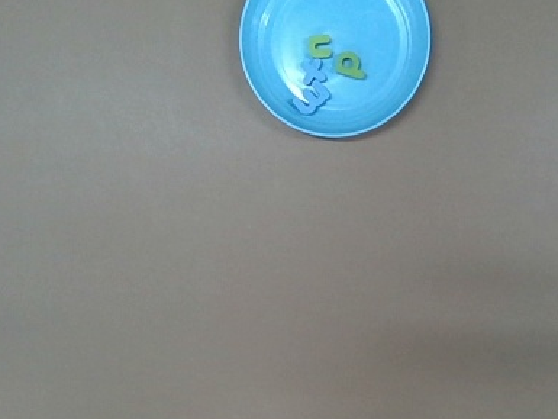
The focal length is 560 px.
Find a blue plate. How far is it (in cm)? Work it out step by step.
Pixel: (376, 0)
Endpoints: (239, 39), (431, 39)
Size in the image = 431 - 239 = 192 px
True size ≈ 19.9 cm
Depth = focal length · true size / size in the image = 560 · 19.9 / 192 = 58.0 cm
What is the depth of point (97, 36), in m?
0.61
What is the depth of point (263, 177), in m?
0.62
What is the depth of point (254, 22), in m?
0.59
